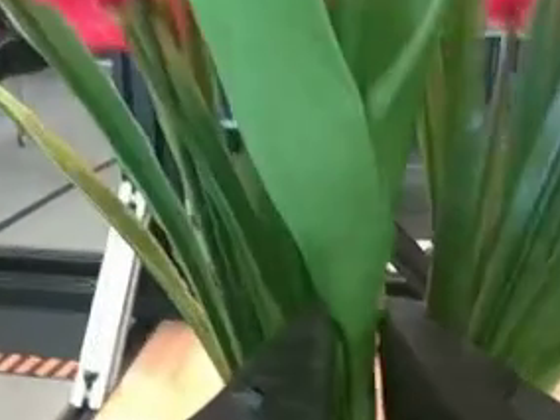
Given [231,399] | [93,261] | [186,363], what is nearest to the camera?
[231,399]

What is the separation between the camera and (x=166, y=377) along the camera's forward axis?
41.9 cm

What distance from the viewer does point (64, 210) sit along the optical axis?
3.035 metres

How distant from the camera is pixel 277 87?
0.320 feet

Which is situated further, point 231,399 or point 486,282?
point 486,282

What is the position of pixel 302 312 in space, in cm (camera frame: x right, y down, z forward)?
(0.4, 1.6, 9.7)

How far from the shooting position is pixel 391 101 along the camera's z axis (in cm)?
10.1

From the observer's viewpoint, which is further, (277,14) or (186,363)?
(186,363)

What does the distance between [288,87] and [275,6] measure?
0.012 m

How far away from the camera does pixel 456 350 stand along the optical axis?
8.2cm

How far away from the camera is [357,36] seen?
0.334 ft

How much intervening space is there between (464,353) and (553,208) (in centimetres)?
3.4

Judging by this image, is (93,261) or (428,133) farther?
(93,261)

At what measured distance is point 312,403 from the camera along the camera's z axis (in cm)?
6.8

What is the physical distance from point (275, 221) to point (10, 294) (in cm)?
44.8

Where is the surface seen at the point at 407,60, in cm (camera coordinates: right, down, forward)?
(2.0, -2.4, 10.1)

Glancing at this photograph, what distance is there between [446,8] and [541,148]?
27mm

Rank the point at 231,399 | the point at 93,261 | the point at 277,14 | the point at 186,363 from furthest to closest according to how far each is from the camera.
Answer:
the point at 93,261
the point at 186,363
the point at 277,14
the point at 231,399

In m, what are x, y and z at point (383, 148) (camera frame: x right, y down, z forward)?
(0.017, -0.010, 0.103)

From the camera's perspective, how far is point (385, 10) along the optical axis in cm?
10.1

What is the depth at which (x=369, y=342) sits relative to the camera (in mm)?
106

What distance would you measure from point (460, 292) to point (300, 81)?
4.3 cm

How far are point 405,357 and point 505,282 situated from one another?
0.028m
